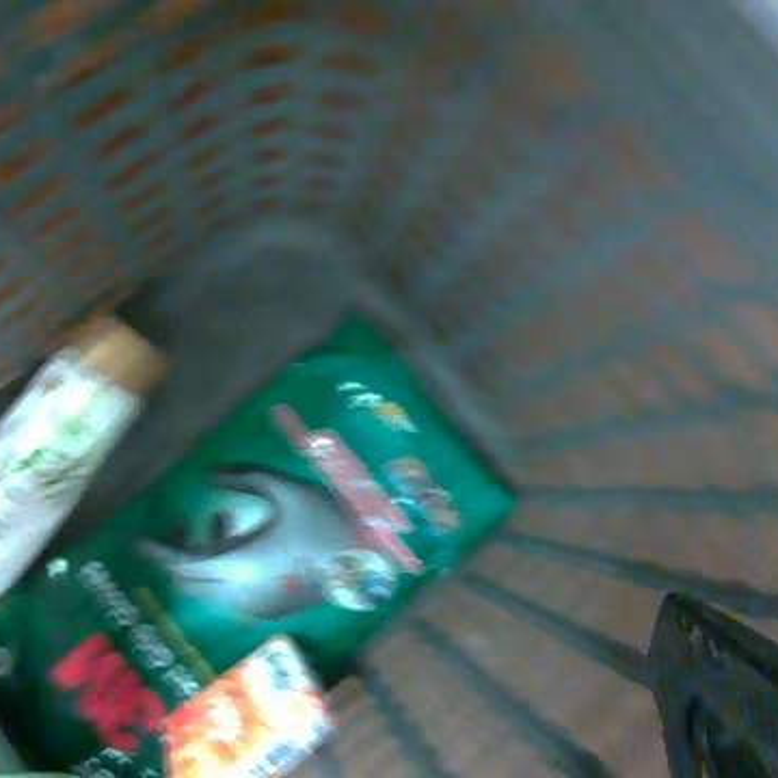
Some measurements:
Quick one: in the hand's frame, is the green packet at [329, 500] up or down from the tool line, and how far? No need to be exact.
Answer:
down: 14 centimetres
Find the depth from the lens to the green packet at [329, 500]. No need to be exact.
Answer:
37 centimetres
